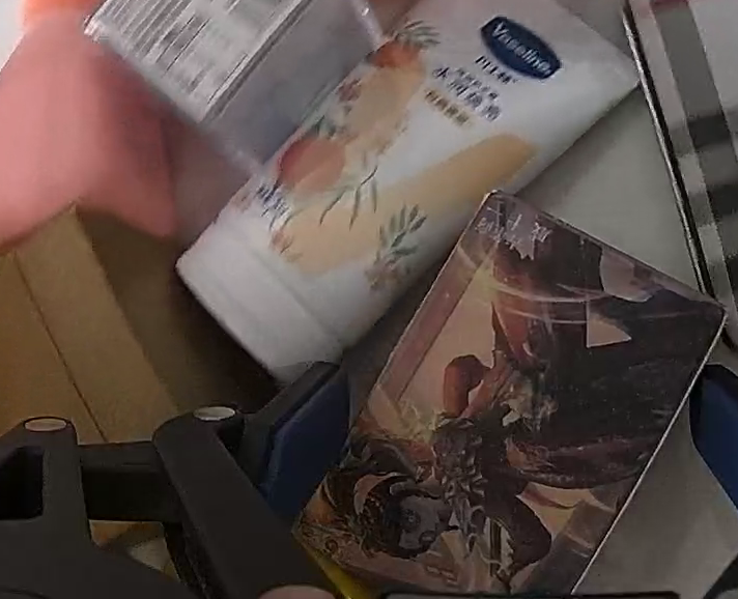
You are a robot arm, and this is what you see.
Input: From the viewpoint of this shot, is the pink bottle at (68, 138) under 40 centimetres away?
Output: yes
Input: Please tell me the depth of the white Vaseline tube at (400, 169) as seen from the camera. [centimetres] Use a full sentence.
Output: The distance between the lens and the white Vaseline tube at (400, 169) is 16.6 centimetres.
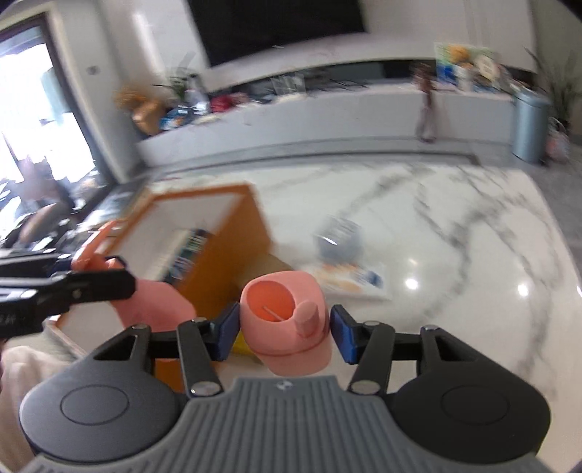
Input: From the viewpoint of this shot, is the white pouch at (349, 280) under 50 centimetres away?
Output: yes
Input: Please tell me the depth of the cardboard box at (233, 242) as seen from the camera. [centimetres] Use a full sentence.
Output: The distance between the lens and the cardboard box at (233, 242) is 33.2 centimetres.
